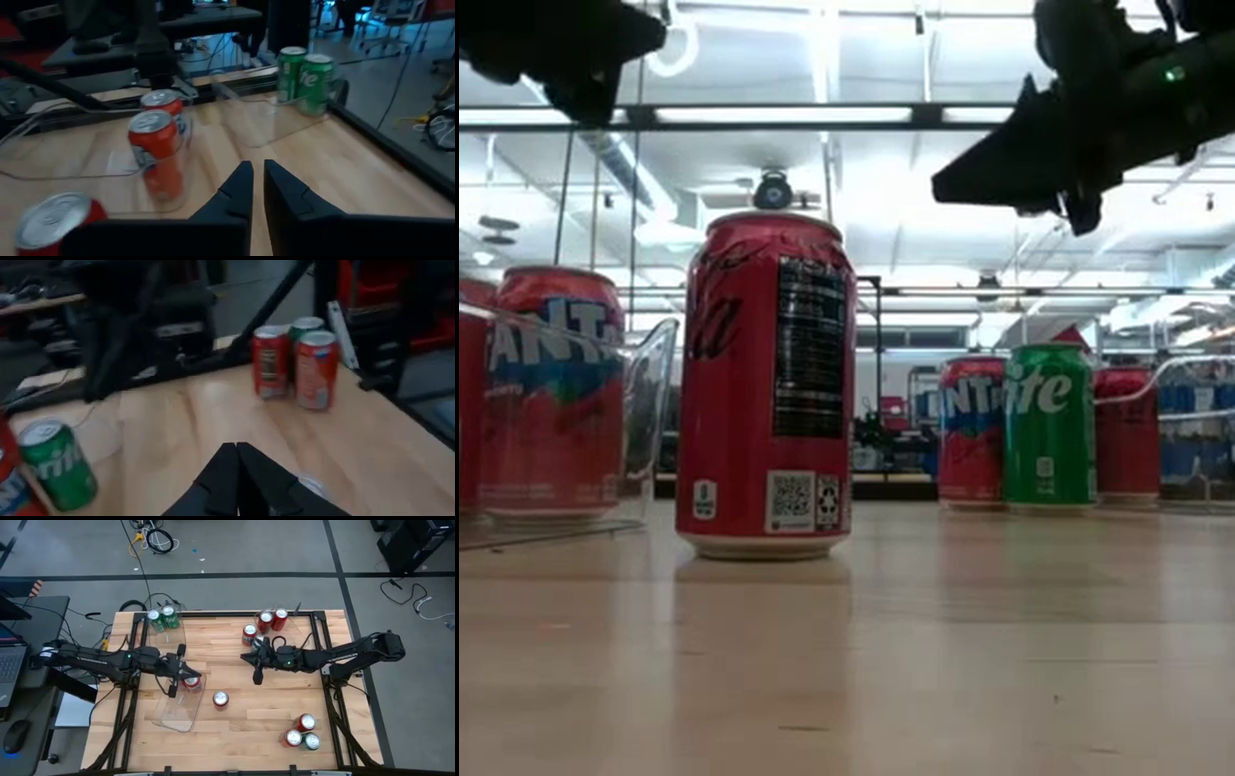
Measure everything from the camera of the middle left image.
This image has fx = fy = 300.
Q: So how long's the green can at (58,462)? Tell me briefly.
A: Probably 0.127 meters.
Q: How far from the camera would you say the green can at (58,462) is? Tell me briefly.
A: Somewhere near 0.362 meters.
